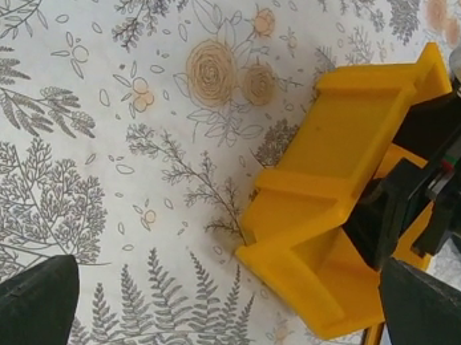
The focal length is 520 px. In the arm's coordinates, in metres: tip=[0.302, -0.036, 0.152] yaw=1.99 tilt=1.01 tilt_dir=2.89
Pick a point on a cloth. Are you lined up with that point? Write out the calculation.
Cloth: pixel (68, 68)
Going straight down, the gripper lands at: (27, 211)
Gap right in the image ≈ 0.023 m
Gap up in the image ≈ 0.068 m
Image right, in the arm's axes = (cos(yaw), sin(yaw)) = (cos(1.99), sin(1.99)) = (-0.407, 0.913)
Image up, in the arm's axes = (-sin(yaw), cos(yaw)) = (-0.913, -0.407)
Move = gap right * image right + gap up * image up = 0.023 * (-0.407, 0.913) + 0.068 * (-0.913, -0.407) = (-0.071, -0.007) m
Goal = tip + move = (0.302, -0.036) + (-0.071, -0.007) = (0.231, -0.043) m
Distance to move = sqrt((-0.071)^2 + (-0.007)^2) = 0.071 m
Lined up (within 0.02 m)? 0.071 >= 0.02, so no
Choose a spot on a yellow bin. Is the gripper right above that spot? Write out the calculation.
Yellow bin: pixel (381, 89)
Going straight down, the gripper lands at: (27, 211)
Gap right in the image ≈ 0.207 m
Gap up in the image ≈ 0.065 m
Image right, in the arm's axes = (cos(yaw), sin(yaw)) = (cos(1.99), sin(1.99)) = (-0.407, 0.913)
Image up, in the arm's axes = (-sin(yaw), cos(yaw)) = (-0.913, -0.407)
Move = gap right * image right + gap up * image up = 0.207 * (-0.407, 0.913) + 0.065 * (-0.913, -0.407) = (-0.144, 0.163) m
Goal = tip + move = (0.302, -0.036) + (-0.144, 0.163) = (0.158, 0.127) m
Distance to move = sqrt((-0.144)^2 + 0.163^2) = 0.217 m
Lined up (within 0.02 m)? 0.217 >= 0.02, so no
